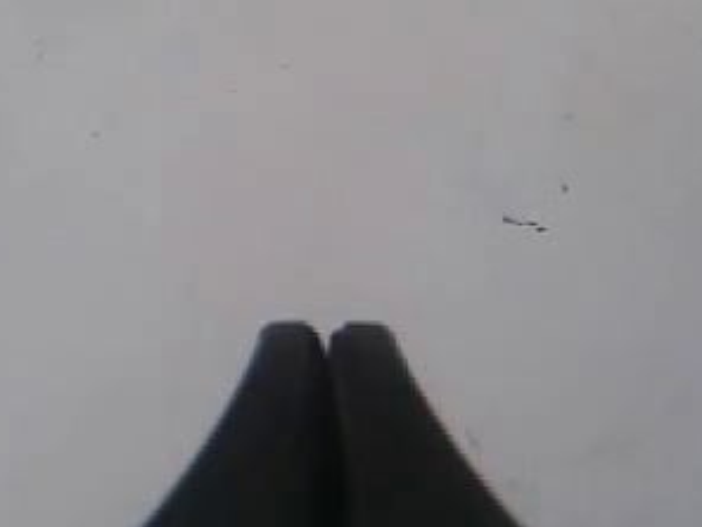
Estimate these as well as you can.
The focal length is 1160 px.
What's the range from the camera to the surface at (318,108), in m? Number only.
0.40
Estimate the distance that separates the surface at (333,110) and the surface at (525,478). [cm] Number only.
16
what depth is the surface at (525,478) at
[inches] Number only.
11
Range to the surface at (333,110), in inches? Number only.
16
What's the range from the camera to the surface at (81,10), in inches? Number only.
20
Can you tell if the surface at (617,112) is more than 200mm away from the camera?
Yes
